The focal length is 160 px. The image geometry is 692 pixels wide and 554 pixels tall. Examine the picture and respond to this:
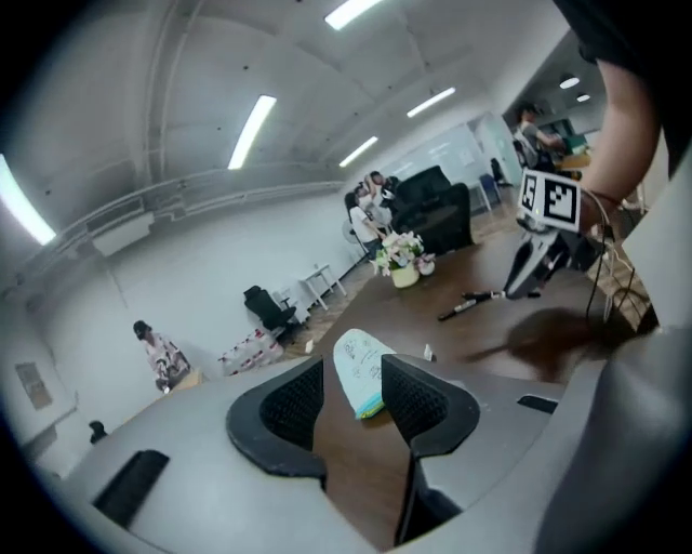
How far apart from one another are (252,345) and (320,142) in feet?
16.743

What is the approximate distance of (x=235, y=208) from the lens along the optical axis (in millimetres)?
2934

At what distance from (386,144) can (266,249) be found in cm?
470.2

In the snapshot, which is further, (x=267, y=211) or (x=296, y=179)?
(x=296, y=179)

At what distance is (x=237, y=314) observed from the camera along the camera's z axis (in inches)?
100.15

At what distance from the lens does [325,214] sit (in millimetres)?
4993

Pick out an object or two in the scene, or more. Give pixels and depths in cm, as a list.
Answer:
- pouch (362,374): 29.7 cm

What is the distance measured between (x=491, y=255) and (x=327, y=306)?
10.138 ft

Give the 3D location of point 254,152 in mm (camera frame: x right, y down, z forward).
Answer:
(-2129, -2710, 2765)

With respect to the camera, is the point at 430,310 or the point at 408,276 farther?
the point at 408,276

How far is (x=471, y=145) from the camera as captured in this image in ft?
10.472

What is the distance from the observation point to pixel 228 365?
2.055 metres

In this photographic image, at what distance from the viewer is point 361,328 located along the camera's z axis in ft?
1.734

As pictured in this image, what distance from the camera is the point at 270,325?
2.525 meters

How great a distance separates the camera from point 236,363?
212.5cm

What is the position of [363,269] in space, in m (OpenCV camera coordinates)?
(0.325, -0.163, 4.505)

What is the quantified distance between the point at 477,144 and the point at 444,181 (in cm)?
481.6

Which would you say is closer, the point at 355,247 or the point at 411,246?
the point at 411,246
